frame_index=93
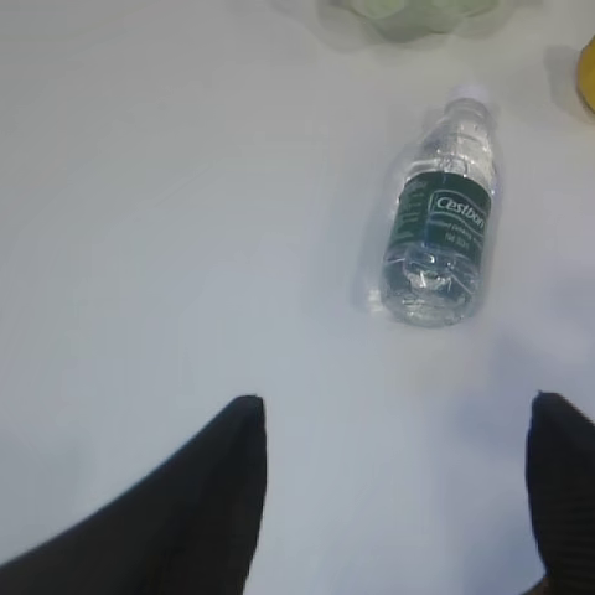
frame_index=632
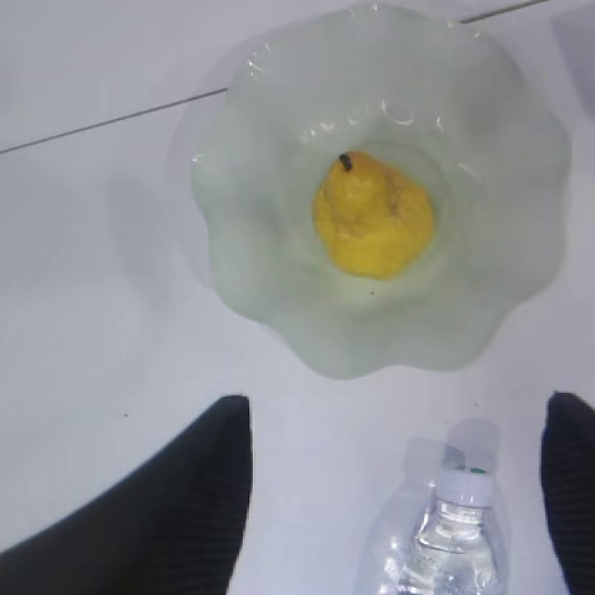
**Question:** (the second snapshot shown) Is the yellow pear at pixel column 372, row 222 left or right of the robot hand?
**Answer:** Left

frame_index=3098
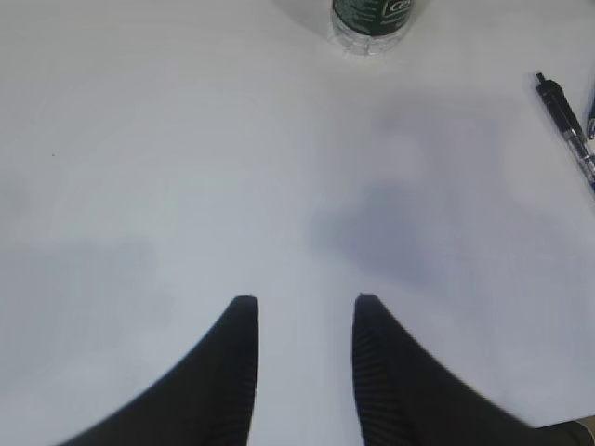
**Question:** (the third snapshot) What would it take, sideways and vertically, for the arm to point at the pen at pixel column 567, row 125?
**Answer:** Right by 0.200 meters; up by 0.005 meters

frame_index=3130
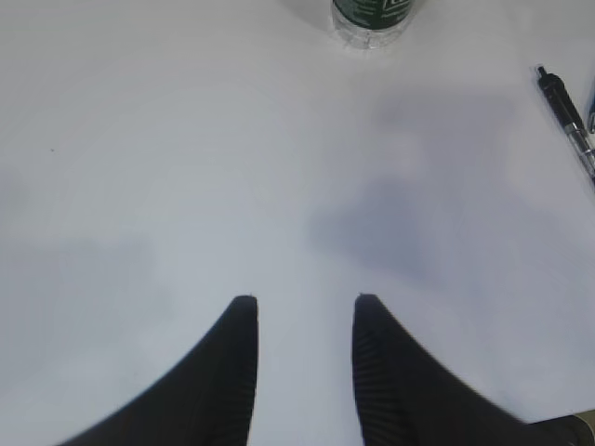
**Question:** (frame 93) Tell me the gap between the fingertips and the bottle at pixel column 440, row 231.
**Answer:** 0.253 meters

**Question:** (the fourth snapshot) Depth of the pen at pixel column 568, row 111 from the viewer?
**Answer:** 0.348 meters

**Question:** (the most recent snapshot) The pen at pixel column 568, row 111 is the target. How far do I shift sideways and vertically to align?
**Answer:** Right by 0.200 meters; up by 0.015 meters

